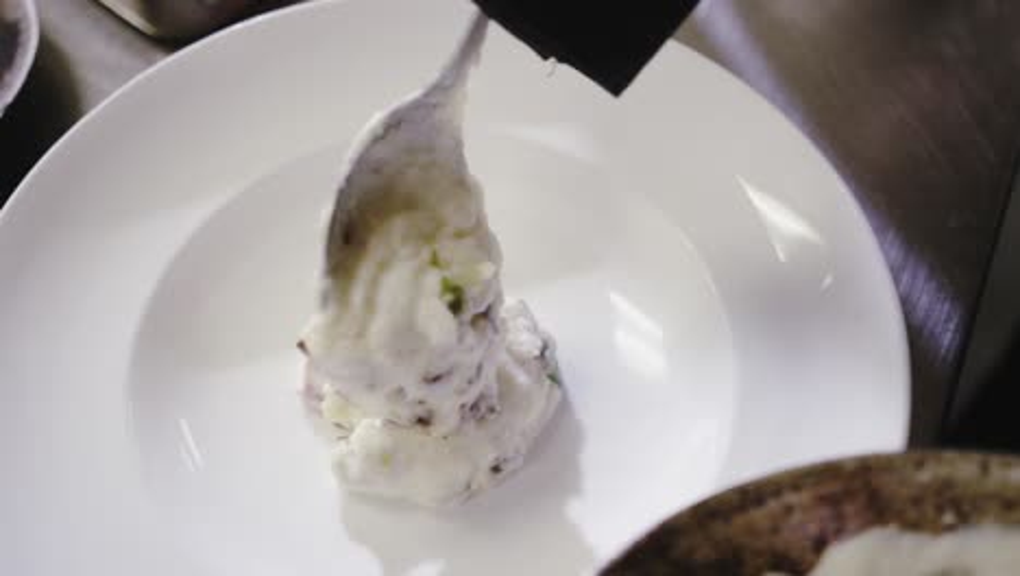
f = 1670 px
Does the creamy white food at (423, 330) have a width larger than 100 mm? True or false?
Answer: False.
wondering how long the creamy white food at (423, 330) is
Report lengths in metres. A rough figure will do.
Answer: 0.11 m.
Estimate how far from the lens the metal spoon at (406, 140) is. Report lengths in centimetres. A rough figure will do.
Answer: 45 cm.
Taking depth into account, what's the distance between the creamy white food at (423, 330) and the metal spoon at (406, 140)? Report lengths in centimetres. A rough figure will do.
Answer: 5 cm.
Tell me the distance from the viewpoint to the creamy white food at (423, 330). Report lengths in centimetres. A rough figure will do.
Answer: 45 cm.
